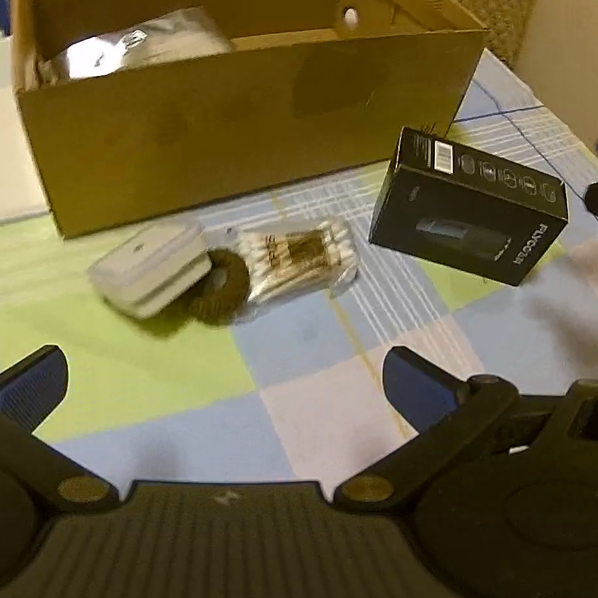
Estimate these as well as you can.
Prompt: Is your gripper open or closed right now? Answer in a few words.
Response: It is open

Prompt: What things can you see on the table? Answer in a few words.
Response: Cardboard box, black box, white case, brown ring, cotton swabs

Prompt: Please tell me the depth of the grey case seen at (151, 268) as seen from the camera. Use inches.
Response: 10.2 inches or so.

Prompt: The grey case seen at (151, 268) less wide than 5 inches? (yes/no)
Response: yes

Prompt: Report the point-to-point distance between the grey case seen at (151, 268) and the black product box seen at (467, 210). Use inches.
Response: It's about 7.9 inches.

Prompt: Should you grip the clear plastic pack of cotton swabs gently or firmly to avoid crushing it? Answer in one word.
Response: Gently

